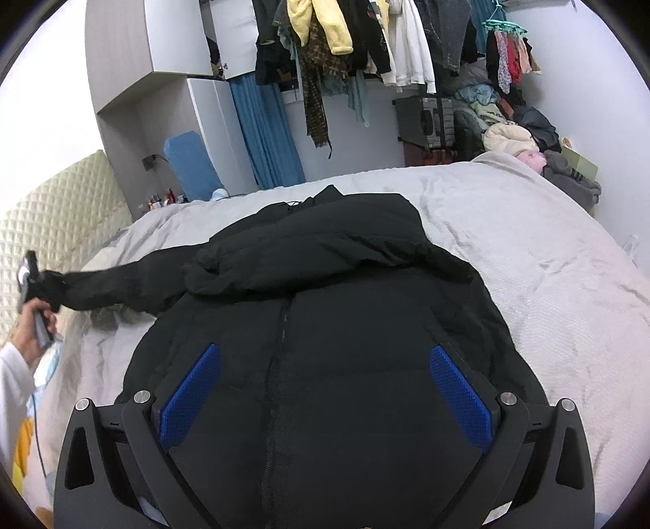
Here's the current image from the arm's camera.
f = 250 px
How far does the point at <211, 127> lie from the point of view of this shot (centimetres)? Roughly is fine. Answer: About 133 centimetres.
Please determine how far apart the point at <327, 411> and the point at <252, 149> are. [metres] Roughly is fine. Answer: About 2.27 metres.
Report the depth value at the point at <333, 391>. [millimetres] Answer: About 234 millimetres.
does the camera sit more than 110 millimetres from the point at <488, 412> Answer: No.
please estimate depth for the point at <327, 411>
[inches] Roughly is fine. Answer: About 9 inches.
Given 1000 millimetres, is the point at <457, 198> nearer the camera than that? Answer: Yes.
